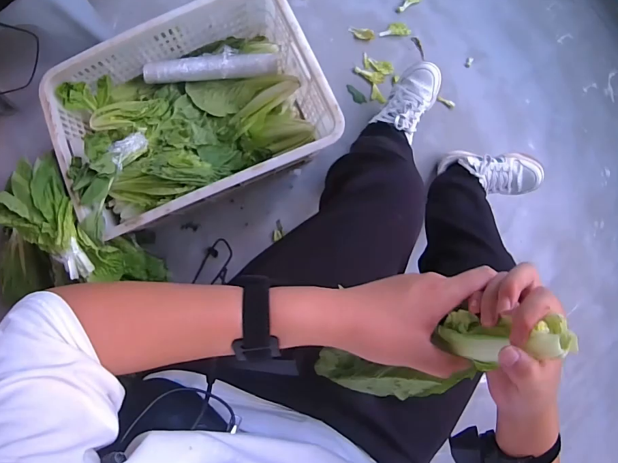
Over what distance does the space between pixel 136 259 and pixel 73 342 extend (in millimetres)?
510

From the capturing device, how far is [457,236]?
0.680 meters

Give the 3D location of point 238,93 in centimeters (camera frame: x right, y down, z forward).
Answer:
(-15.1, -29.6, 86.3)

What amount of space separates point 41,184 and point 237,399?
558mm

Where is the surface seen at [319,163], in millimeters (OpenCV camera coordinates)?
(25, -169, 1038)

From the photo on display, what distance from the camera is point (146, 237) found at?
1005 millimetres

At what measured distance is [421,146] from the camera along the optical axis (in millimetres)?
1085

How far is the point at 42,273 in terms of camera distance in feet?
2.998

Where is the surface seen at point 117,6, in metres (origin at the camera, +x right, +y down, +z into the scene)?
(-0.522, -0.599, 0.938)

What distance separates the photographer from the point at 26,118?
950 millimetres

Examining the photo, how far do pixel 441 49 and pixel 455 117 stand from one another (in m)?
0.194

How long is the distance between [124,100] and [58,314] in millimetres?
713

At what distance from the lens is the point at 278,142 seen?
89.9 cm

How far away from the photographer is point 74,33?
29.88 inches

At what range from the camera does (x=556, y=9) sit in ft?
3.721

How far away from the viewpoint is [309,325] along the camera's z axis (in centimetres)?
31.8
